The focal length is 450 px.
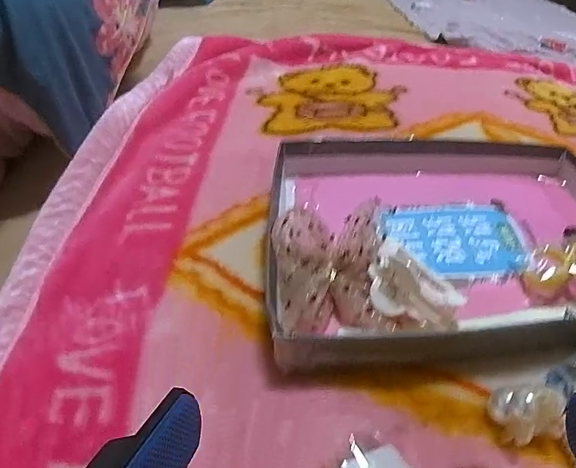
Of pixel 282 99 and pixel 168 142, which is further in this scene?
pixel 282 99

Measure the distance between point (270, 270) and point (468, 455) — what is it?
0.538ft

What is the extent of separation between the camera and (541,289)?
295 mm

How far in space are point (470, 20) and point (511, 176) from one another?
2.231 ft

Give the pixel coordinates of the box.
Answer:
(454, 351)

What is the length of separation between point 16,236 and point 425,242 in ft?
1.33

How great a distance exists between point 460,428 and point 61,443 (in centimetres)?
24.3

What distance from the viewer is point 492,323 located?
283 mm

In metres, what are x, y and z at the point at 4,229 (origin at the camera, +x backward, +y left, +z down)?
(-0.431, 0.319, -0.012)

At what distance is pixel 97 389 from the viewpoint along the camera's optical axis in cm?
26.3

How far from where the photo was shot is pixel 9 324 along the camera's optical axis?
30.7 cm

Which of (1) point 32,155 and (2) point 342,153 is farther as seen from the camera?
(1) point 32,155

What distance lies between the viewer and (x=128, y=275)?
346mm

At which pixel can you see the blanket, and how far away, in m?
(138, 273), 0.347 m

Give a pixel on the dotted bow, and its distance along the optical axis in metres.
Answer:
(319, 261), 0.304 metres

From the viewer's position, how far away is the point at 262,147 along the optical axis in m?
0.48

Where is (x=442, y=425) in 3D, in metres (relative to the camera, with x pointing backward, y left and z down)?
(-0.228, -0.085, 0.109)

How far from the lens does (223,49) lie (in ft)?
2.20

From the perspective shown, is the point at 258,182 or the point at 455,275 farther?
the point at 258,182

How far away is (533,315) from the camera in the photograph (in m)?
0.28
